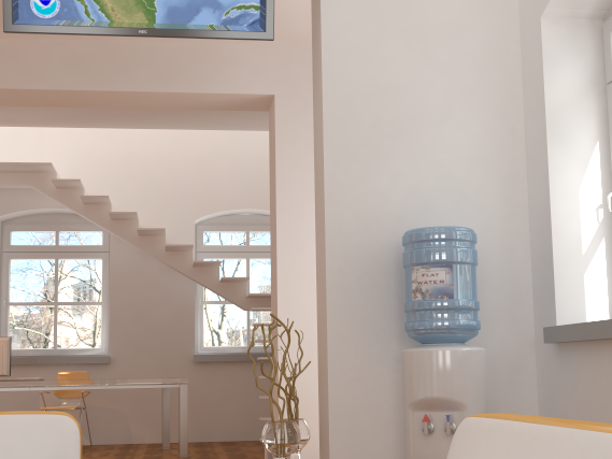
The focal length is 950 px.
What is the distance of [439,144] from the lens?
517 cm

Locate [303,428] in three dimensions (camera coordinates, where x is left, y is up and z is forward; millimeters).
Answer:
(11, -1061, 5070)

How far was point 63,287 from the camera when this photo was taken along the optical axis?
43.0ft

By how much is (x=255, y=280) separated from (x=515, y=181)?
8535mm

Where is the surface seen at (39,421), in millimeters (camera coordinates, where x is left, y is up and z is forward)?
(1019, -736, 3637)

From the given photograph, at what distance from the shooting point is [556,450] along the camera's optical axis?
91.3 inches

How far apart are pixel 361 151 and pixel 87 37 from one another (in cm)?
322

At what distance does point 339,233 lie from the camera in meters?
5.02

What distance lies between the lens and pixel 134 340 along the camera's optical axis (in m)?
11.1

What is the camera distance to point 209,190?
11448 millimetres

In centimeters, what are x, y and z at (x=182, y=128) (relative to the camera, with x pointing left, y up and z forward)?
(132, 108, 1022)

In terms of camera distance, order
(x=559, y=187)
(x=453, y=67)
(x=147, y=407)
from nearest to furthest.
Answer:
1. (x=559, y=187)
2. (x=453, y=67)
3. (x=147, y=407)

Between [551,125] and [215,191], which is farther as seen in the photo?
[215,191]

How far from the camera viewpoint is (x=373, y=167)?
16.7 ft

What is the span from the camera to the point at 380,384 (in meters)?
4.94

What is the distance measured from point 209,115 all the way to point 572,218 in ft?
18.0

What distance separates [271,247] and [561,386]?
11.7 ft

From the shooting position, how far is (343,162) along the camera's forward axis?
5.08 metres

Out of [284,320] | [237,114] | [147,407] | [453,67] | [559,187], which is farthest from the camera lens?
[147,407]

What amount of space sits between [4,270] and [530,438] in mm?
9753

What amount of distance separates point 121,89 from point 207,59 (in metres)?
0.72

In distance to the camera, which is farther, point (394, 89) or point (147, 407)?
point (147, 407)

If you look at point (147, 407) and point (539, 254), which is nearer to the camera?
point (539, 254)
